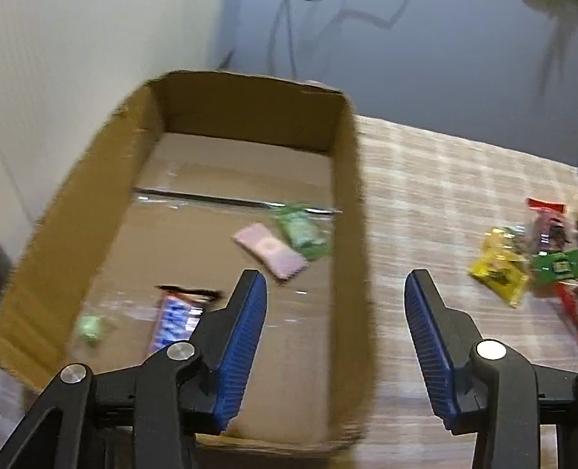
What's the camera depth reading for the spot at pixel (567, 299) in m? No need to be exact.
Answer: approx. 0.23 metres
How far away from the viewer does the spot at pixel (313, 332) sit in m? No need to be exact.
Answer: approx. 0.22 metres
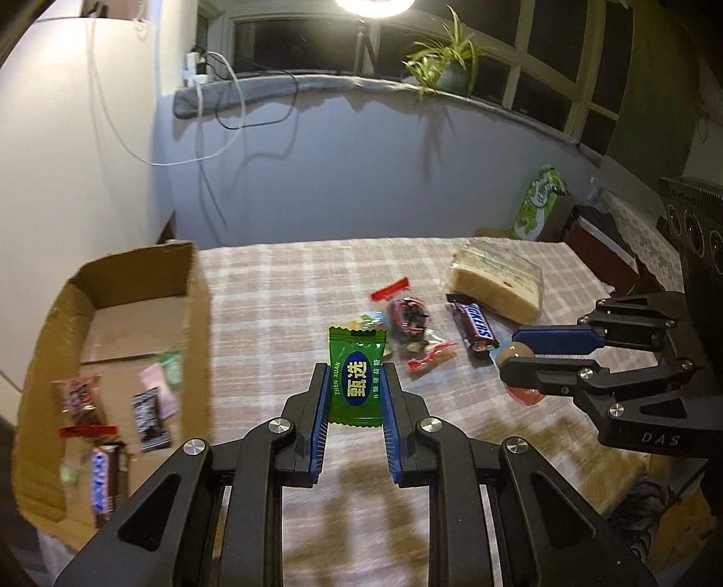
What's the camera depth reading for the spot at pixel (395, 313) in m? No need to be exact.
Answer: approx. 0.25 metres
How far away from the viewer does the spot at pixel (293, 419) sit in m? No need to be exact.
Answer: approx. 0.08 metres
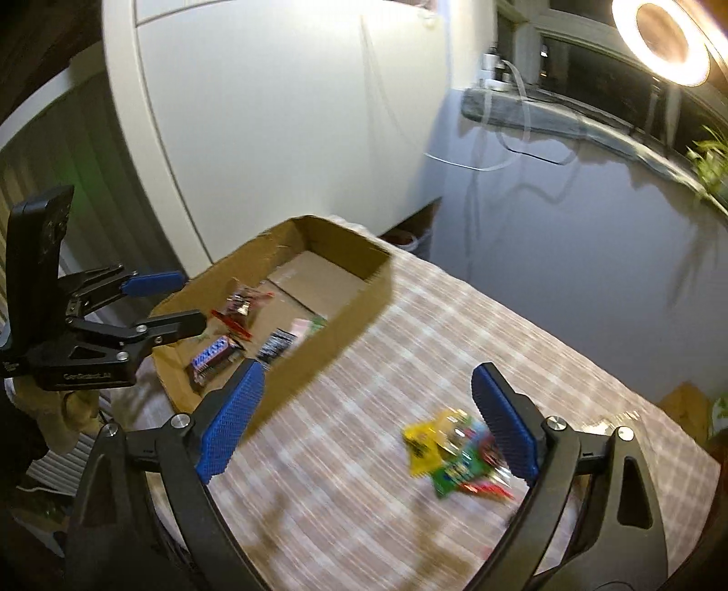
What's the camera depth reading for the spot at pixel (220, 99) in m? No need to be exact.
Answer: approx. 0.26 metres
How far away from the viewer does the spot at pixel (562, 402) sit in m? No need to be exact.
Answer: approx. 0.22 metres
